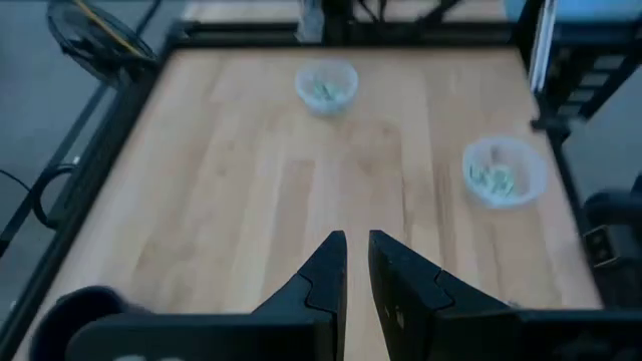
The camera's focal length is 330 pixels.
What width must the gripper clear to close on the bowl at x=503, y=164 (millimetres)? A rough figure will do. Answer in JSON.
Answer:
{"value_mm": 107}
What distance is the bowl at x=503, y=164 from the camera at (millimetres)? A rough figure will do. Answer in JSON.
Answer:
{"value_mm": 490}
